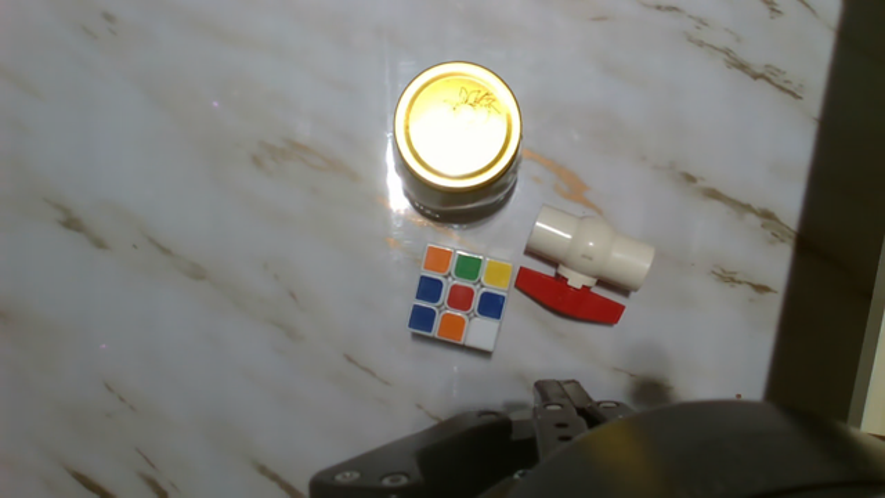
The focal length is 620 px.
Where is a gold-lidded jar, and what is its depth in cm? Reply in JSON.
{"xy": [457, 118], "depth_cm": 34.4}
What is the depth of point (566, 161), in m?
0.430
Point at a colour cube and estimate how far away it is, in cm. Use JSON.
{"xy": [459, 303], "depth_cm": 37.2}
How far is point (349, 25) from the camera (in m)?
0.435
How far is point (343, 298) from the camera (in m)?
0.426
